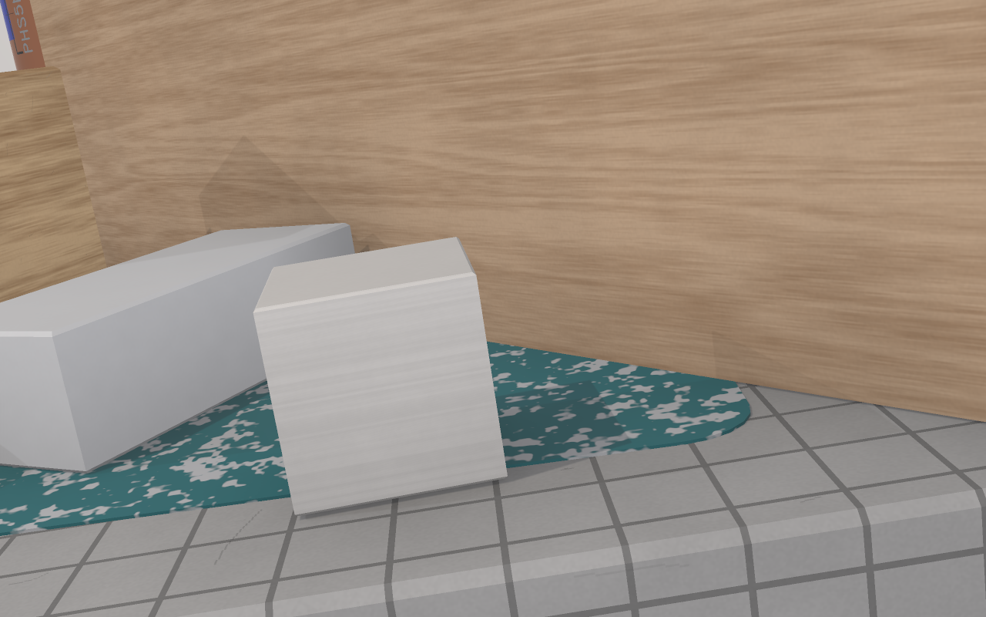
depth of the block located at [380, 375] (centimetres) ... 19.5
the spot at [180, 392] z-depth (centimetres) ... 26.1
farther of the spot at [793, 29] and the spot at [254, 362] ... spot at [254, 362]
the spot at [213, 386] depth value (centimetres) ... 27.0
measured depth of the spot at [202, 254] (centimetres) ... 29.9
distance camera to the spot at [455, 127] (centimetres) ... 27.9
